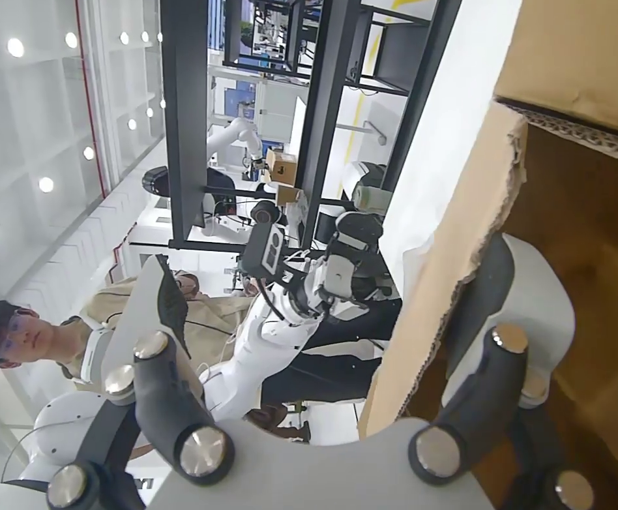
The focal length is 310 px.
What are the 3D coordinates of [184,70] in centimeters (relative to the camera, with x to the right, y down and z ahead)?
(-26.1, -37.5, 63.3)

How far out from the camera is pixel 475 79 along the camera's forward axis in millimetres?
396

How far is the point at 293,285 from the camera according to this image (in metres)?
0.45

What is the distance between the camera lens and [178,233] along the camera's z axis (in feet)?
2.58

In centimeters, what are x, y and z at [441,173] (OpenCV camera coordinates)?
(21.4, -12.5, 48.0)

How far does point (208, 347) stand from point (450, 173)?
77.2 cm

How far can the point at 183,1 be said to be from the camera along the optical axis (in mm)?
559

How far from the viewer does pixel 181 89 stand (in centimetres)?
62.8

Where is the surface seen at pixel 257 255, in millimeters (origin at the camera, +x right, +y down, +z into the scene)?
(-60, 4, 384)

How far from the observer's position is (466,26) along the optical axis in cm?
41.1

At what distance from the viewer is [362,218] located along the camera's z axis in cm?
38.8

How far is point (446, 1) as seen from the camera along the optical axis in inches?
30.53

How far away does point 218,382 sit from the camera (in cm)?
66.5
